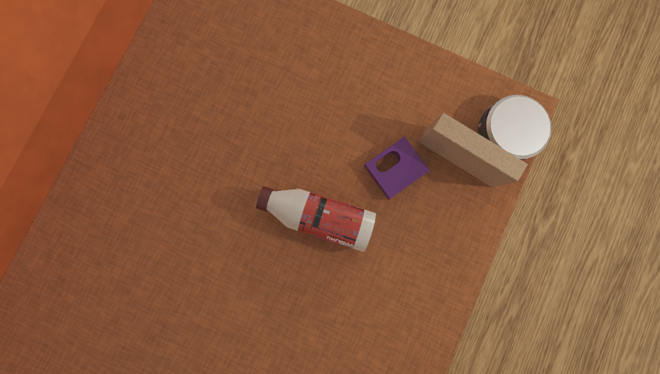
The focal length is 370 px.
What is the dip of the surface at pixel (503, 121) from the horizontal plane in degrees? 0
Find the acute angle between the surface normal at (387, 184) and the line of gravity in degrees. 0
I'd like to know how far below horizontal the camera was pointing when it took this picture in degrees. 84
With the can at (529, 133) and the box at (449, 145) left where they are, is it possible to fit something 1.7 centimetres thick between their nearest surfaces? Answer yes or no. No
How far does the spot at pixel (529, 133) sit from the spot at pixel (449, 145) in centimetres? 11.3
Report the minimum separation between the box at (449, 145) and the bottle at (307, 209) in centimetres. 11.7
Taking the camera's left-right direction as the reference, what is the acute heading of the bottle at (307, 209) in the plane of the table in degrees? 18
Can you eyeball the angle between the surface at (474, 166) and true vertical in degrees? 0
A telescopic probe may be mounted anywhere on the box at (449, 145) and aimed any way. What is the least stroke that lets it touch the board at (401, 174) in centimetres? 1.5
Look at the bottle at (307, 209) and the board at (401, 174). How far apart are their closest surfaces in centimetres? 2.9
